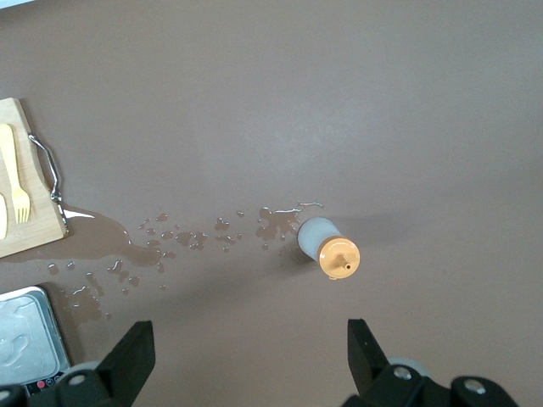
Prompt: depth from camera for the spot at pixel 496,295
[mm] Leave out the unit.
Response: 600

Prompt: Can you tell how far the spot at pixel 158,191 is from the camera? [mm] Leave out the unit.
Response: 558

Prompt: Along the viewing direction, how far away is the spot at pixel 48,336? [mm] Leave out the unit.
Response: 532

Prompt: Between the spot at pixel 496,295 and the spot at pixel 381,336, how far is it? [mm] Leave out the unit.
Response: 227

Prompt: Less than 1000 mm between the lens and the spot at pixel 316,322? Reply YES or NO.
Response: YES

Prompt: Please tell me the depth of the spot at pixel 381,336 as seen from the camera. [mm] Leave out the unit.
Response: 596

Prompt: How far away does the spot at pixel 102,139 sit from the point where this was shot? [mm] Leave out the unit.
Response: 546

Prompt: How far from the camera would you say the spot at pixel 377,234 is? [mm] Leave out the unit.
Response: 581

